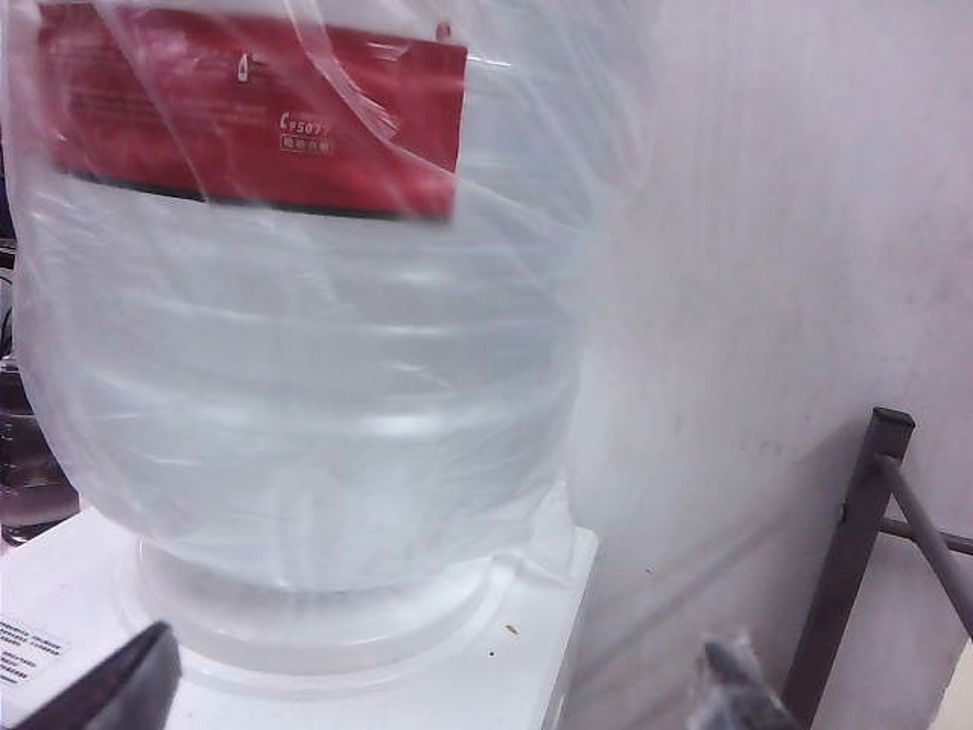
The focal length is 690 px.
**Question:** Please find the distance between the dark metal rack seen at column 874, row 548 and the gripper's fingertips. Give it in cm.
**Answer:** Around 42.6 cm, I'd say.

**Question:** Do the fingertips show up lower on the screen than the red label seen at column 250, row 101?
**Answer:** Yes.

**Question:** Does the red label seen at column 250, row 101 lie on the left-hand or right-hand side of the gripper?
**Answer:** Should be left.

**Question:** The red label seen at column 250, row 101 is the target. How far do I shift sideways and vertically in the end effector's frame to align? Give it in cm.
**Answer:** The in-plane displacement from the gripper axis to the red label seen at column 250, row 101 amounts to 6.9 cm to the left and 3.9 cm up.

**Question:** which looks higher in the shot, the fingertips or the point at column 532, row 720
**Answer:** The fingertips are higher in the shot.

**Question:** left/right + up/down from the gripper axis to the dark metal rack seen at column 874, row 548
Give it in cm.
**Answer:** It's 24.1 cm to the right and 24.4 cm down in the gripper's frame.

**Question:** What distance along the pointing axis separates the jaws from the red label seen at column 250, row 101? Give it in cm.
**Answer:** 15.7 cm more.

